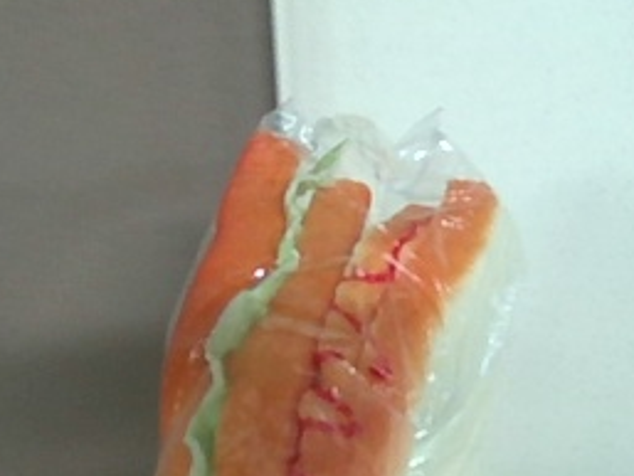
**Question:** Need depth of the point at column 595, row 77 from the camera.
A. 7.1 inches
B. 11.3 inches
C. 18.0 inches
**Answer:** B.

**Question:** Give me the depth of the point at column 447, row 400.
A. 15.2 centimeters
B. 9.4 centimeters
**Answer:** A.

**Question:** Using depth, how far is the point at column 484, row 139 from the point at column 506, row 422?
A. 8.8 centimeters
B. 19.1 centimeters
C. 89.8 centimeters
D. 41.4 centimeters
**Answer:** A.

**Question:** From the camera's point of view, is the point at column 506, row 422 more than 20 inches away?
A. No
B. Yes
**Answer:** A.

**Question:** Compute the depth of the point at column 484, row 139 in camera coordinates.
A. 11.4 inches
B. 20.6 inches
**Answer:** A.

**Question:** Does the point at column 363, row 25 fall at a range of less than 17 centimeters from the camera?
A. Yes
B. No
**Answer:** B.

